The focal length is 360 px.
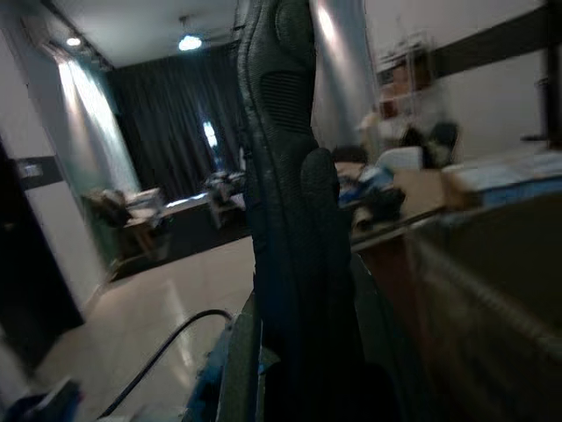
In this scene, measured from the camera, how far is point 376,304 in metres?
0.078

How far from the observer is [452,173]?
0.897 meters

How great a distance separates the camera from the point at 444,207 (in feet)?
2.974

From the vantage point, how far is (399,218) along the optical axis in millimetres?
909

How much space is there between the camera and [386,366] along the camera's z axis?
0.222 ft

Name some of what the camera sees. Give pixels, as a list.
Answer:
- shoe (295, 221)

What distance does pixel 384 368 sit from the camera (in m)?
0.067

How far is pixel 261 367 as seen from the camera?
6.9cm

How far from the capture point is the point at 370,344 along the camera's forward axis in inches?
2.86
